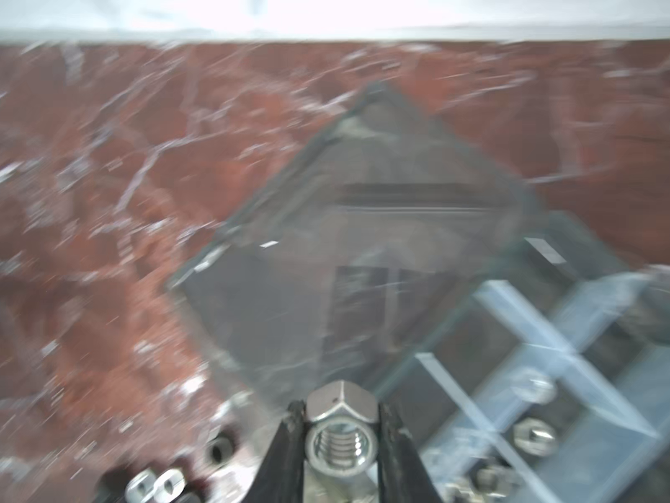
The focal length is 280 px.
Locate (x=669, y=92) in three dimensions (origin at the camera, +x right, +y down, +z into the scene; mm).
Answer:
(317, -141, 266)

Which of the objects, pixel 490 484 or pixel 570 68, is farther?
pixel 570 68

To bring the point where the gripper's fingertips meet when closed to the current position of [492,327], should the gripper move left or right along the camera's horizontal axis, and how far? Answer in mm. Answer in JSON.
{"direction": "right", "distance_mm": 139}

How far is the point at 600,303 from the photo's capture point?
194mm

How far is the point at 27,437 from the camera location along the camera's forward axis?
29.7 cm

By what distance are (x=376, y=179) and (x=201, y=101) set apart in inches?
9.00

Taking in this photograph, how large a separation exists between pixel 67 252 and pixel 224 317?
0.687 ft

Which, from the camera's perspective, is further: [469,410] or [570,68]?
[570,68]

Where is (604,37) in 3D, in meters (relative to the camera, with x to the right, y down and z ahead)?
(0.274, -0.204, 0.287)

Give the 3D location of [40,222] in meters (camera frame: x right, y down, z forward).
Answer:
(-0.350, -0.032, 0.342)

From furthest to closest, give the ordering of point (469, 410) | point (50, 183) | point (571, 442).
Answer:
point (50, 183)
point (571, 442)
point (469, 410)

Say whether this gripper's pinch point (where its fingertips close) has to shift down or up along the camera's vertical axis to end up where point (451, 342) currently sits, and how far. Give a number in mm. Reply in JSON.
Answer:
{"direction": "down", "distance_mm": 25}

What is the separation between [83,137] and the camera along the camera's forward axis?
35.5cm

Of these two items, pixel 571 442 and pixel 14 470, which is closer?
pixel 571 442

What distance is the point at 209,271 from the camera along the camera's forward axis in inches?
11.79

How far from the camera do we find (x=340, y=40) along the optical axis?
0.328m

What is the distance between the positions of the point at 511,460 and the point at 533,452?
0.018 m

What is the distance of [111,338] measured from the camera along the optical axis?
30.3 cm

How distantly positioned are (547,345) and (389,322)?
119 mm

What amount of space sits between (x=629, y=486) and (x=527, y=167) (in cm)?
25.8

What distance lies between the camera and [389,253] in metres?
0.274

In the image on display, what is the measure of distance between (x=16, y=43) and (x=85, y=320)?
39.2 cm

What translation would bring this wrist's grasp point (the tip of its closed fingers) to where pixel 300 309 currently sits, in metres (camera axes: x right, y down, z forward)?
(-0.034, 0.003, 0.184)

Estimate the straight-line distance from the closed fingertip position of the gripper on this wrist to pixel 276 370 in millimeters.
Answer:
195

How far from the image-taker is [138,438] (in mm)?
281

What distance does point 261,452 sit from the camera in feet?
0.860

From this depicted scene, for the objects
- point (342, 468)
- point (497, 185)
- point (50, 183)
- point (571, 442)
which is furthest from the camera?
point (50, 183)
